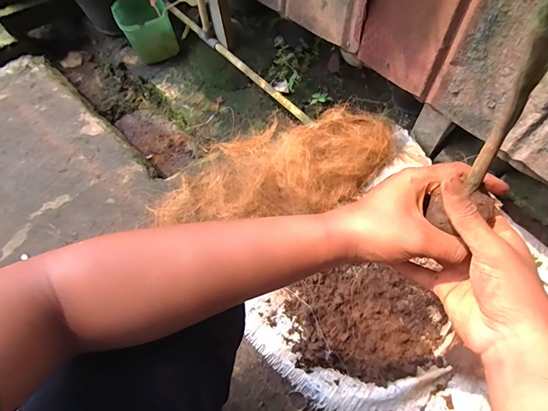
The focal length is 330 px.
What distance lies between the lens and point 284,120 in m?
0.97

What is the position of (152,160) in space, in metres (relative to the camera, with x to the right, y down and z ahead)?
(-0.393, -0.149, 1.107)

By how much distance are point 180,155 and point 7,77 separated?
594 millimetres

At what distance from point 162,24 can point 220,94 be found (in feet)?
0.91

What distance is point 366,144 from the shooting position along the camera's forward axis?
0.75 meters

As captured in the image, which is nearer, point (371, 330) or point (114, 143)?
point (371, 330)

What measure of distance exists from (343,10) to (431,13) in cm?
19.4

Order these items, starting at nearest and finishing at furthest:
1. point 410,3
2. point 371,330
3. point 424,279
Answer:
point 424,279
point 410,3
point 371,330

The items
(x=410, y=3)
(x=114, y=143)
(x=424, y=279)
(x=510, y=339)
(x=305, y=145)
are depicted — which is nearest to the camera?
(x=510, y=339)

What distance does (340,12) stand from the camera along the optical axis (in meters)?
0.69

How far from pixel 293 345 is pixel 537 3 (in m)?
0.71

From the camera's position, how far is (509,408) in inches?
8.68

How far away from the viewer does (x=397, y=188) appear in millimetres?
288

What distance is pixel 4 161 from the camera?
963mm

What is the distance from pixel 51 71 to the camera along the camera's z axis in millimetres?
1122

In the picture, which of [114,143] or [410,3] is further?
[114,143]

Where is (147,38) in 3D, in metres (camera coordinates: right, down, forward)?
(-0.386, -0.514, 1.032)

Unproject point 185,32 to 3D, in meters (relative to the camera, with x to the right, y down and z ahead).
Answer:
(-0.297, -0.590, 1.131)

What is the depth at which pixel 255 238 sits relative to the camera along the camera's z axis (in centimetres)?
28.9

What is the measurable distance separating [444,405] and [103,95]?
1.34 meters

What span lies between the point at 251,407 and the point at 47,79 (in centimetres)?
114.6

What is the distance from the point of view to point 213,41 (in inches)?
40.53

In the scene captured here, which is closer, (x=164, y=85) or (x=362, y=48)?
(x=362, y=48)
